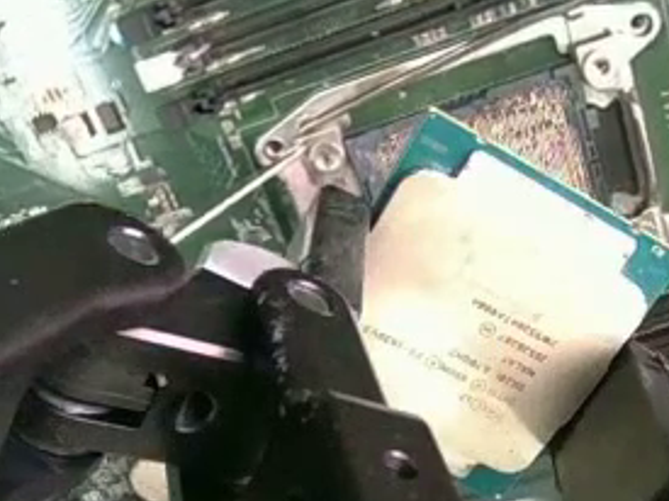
distance camera the spot at pixel (x=577, y=499)

approximately 13.7 cm

Where along the depth axis is the spot at pixel (x=305, y=66), counting from the camera?

approximately 24.0 cm

Out of the spot at pixel (x=594, y=378) and the spot at pixel (x=49, y=414), which one is the farther away?

the spot at pixel (x=594, y=378)

Length of the straight line joining the spot at pixel (x=519, y=307) and the spot at pixel (x=594, y=378)?

approximately 1.7 cm

Let me know the depth of the spot at pixel (x=519, y=307).

approximately 14.2 cm

what is distance of the spot at pixel (x=443, y=317) to the camera

approximately 14.3 cm

Is the spot at pixel (x=541, y=134) less than 10 cm away from where the picture was taken? Return a boolean.

false

